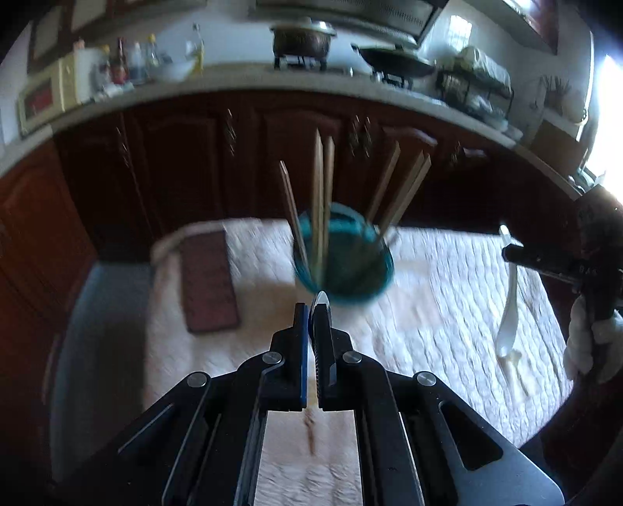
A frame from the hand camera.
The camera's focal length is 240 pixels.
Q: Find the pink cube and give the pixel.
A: Not in frame.
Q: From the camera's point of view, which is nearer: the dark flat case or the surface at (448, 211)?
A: The dark flat case.
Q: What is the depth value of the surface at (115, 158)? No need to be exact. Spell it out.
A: Fifty-nine centimetres.
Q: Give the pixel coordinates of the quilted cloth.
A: (429, 312)
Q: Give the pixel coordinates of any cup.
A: (343, 257)
